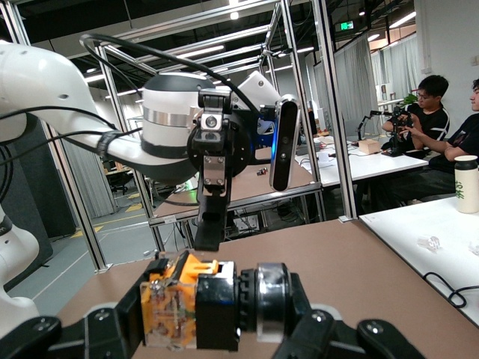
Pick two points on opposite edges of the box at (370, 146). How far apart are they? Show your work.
Real size ~ 17.4 cm
Edge pixels: (358, 146), (379, 146)
Size in pixels = 379 - 358 = 21 px
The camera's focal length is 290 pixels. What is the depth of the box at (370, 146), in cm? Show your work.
Depth = focal length * real size / size in pixels = 290 * 17.4 / 21 = 240.3 cm
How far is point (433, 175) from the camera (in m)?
1.988
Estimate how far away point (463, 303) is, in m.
0.684
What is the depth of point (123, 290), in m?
1.091
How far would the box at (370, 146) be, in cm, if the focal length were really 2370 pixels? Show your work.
Depth = focal length * real size / size in pixels = 2370 * 17.4 / 21 = 1963.7 cm
